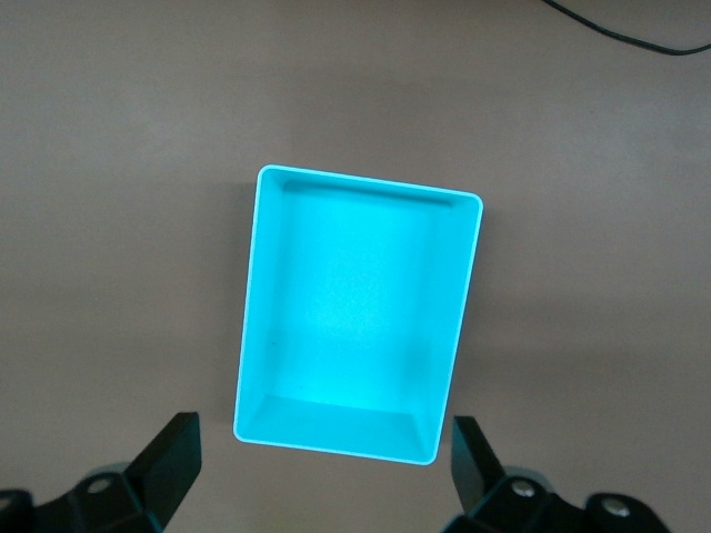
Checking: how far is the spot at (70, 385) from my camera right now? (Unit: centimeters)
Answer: The range from the camera to the spot at (70, 385) is 58.6 cm.
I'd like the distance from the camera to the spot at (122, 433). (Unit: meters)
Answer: From where the picture was taken, the spot at (122, 433) is about 0.595 m away.
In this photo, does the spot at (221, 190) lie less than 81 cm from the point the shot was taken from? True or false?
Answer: True
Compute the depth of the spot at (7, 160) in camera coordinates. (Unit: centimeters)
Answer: The depth of the spot at (7, 160) is 54.1 cm.
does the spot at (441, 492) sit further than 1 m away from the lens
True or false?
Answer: False
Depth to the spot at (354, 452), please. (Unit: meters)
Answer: Along the camera's viewing axis, the spot at (354, 452) is 0.498 m out.
